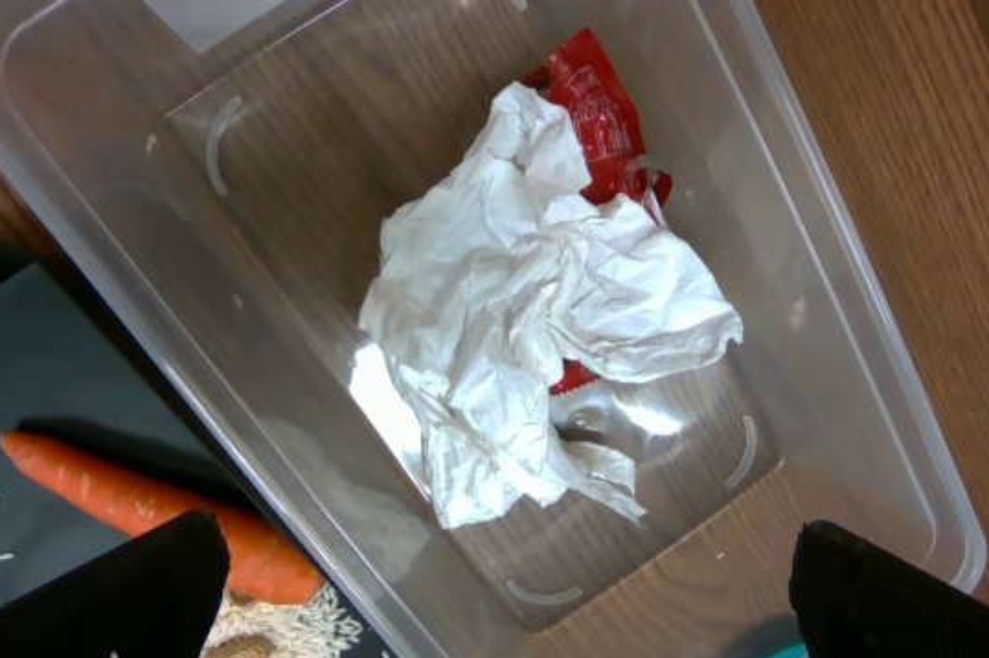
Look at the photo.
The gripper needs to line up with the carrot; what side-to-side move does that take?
14.7 centimetres to the left.
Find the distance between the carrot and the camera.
Approx. 22.8 centimetres.
